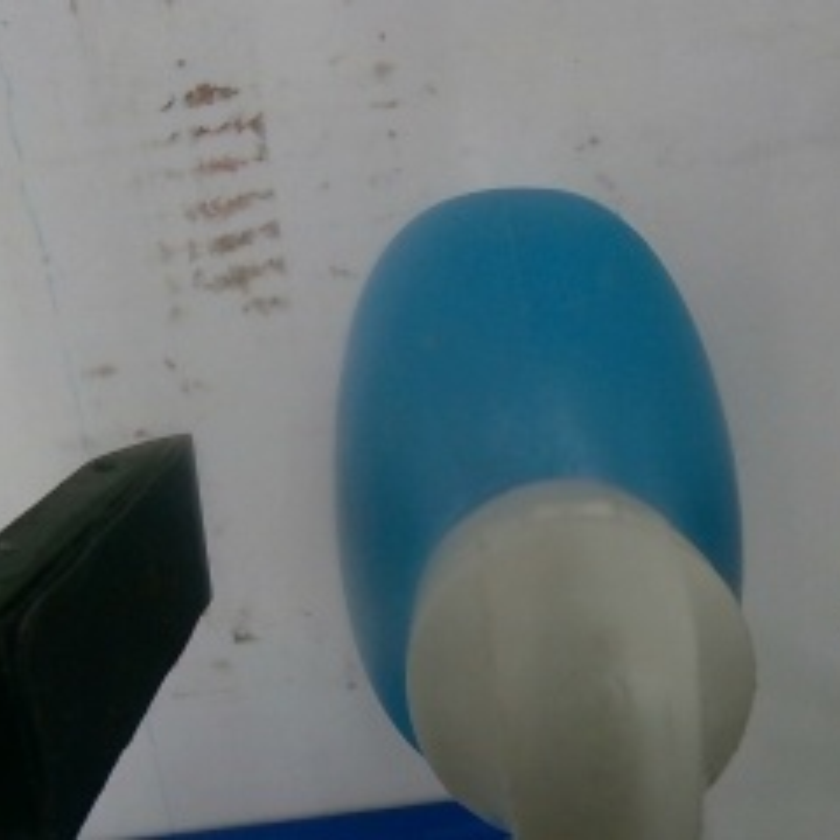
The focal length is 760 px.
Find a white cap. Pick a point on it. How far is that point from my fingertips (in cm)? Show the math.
Where the fingertips would meet: pixel (520, 472), depth ≈ 11.4 cm
White cap: pixel (582, 652), depth ≈ 6.2 cm
Ahead = object depth - fingertip depth = 6.2 - 11.4 = -5.2 cm
Right of the fingertips ≈ 0.1 cm
Down from the fingertips ≈ 1.1 cm
Straight-line distance = √(ahead² + right² + down²) = √((-5.2)² + 0.1² + 1.1²) = 5.3 cm
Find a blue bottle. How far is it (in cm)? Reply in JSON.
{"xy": [540, 495], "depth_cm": 7.4}
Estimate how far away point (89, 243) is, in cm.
24.0
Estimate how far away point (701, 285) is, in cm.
25.0
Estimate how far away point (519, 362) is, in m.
0.086
